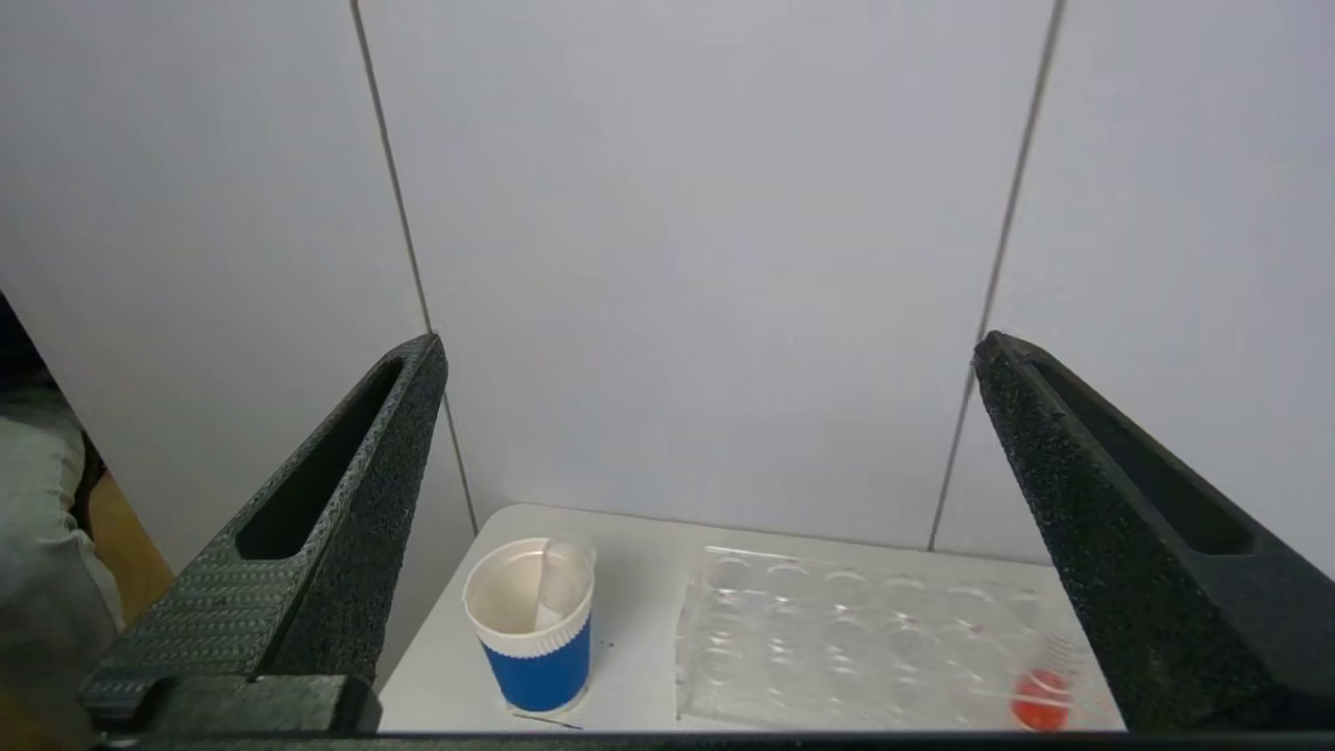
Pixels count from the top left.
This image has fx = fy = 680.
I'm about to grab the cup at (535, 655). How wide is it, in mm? 71 mm
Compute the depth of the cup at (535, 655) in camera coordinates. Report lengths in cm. 39.3 cm
